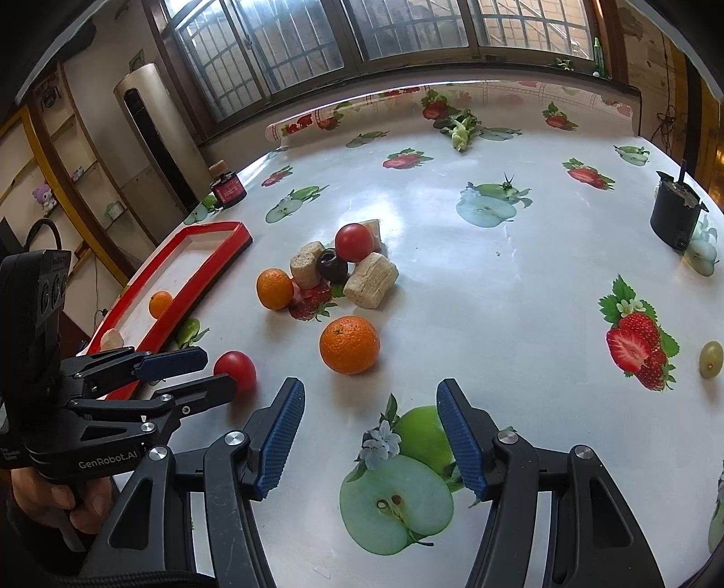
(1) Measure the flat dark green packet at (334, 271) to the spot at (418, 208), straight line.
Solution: No flat dark green packet in view, so I can't say.
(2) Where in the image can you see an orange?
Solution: (349, 344)
